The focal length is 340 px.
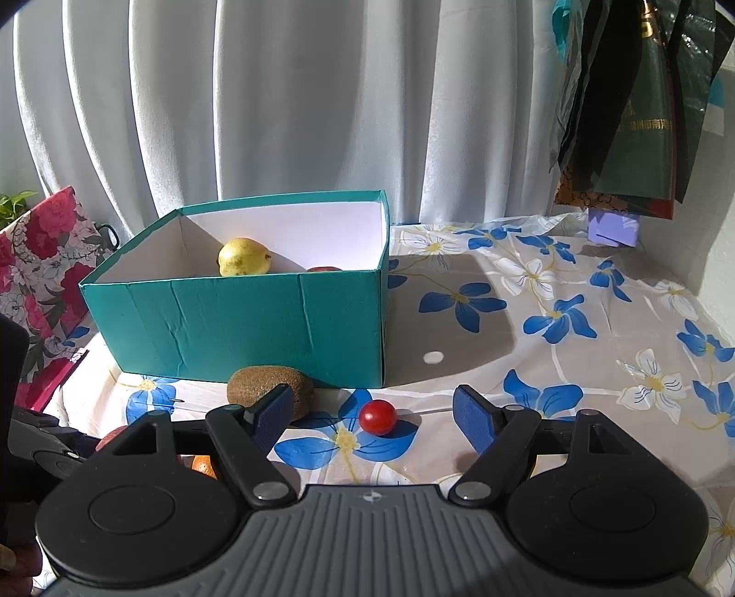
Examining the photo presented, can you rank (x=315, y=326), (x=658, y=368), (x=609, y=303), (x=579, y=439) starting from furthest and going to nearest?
(x=609, y=303), (x=658, y=368), (x=315, y=326), (x=579, y=439)

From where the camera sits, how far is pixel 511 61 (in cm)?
39.8

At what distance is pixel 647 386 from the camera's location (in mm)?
250

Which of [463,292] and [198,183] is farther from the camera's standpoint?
[198,183]

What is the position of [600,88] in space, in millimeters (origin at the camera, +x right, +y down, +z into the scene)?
(251, -242, 254)

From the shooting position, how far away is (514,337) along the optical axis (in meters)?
0.33

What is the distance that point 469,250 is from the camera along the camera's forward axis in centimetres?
48.6

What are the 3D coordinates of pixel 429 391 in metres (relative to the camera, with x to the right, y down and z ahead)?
(0.048, 0.068, 0.276)

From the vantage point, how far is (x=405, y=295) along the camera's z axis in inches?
15.66

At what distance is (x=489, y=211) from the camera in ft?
1.86

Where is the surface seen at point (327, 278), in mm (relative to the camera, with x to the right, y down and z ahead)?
(-28, -20, 222)

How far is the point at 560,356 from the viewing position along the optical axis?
29.6 centimetres

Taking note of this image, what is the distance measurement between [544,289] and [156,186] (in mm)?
622

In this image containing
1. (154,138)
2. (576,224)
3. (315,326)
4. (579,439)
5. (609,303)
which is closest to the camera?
(579,439)

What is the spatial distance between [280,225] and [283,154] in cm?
16.4

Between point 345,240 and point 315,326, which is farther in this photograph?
point 345,240

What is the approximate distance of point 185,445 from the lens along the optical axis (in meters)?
0.08

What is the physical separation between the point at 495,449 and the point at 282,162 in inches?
21.07

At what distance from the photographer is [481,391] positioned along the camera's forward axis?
0.27 metres

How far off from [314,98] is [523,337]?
0.44m

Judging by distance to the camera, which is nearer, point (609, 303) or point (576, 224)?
point (609, 303)

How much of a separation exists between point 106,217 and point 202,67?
1.186 feet

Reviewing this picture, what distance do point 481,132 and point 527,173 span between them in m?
0.12
